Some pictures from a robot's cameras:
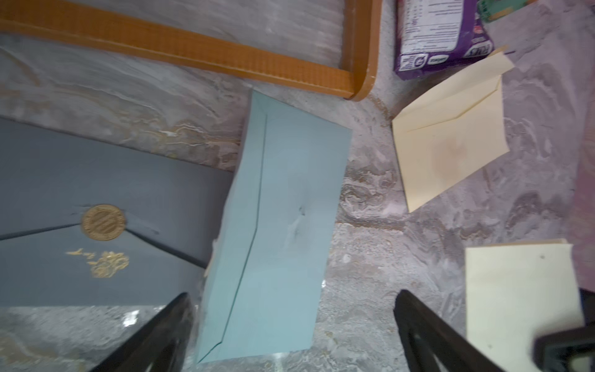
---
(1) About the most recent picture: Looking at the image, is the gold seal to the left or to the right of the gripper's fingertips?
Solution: Left.
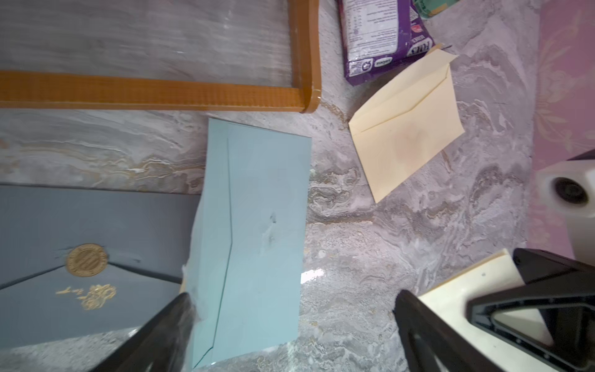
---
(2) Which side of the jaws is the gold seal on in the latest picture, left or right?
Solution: Left.
